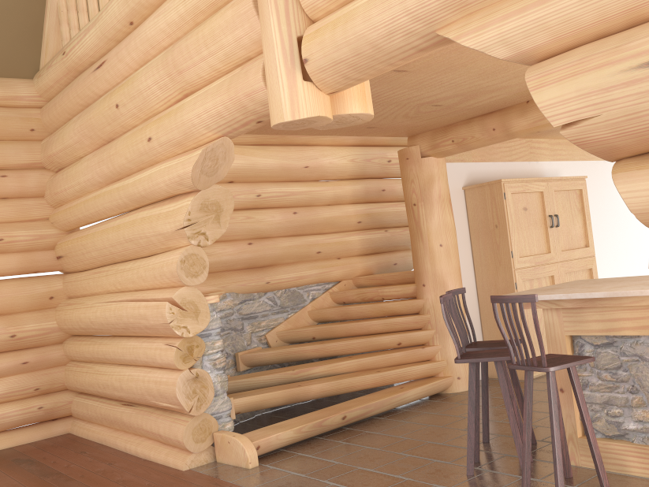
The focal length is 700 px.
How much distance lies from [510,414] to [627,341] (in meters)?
0.94

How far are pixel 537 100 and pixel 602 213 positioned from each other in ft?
27.6

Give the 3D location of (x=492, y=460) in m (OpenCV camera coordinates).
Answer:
(1.29, 1.67, 5.35)

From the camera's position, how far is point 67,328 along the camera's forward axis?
8.22 m

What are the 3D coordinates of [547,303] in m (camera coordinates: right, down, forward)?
(1.60, 0.43, 5.03)

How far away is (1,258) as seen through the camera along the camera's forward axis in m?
8.28

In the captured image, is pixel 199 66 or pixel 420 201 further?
pixel 420 201

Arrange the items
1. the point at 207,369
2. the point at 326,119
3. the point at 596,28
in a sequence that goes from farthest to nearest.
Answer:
the point at 207,369, the point at 326,119, the point at 596,28

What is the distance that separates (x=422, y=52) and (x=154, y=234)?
11.4ft

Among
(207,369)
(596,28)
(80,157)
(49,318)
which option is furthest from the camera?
(49,318)

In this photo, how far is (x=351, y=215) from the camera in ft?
30.1

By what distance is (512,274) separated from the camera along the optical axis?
8324mm

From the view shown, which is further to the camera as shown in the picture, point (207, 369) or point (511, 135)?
point (511, 135)

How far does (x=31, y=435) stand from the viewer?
8.24 m

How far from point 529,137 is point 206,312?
550 centimetres

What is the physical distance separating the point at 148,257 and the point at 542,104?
4748mm

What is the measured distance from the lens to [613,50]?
281 centimetres

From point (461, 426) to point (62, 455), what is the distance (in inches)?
165

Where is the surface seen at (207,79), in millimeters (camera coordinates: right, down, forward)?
(-928, -1289, 5550)

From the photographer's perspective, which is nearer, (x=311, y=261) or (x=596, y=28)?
(x=596, y=28)

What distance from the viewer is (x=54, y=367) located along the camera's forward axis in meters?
8.54

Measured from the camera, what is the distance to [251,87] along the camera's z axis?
485 cm

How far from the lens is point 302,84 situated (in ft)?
14.6
